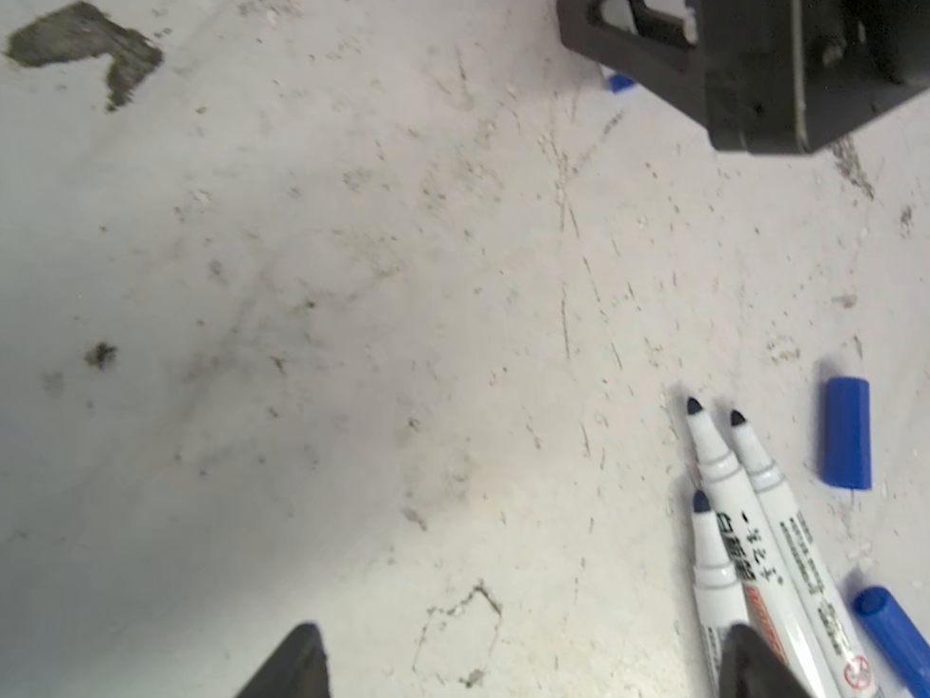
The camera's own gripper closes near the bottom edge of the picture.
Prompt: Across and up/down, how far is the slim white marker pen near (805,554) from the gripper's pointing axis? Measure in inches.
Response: right 3.3 inches, down 2.5 inches

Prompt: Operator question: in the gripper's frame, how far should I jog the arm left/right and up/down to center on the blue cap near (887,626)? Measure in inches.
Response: right 4.5 inches, down 3.6 inches

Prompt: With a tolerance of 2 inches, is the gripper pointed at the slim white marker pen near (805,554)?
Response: no

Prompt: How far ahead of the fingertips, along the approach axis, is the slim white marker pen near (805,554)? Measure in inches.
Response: approximately 3.1 inches

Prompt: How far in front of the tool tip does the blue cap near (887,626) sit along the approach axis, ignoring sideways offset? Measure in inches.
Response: approximately 3.0 inches

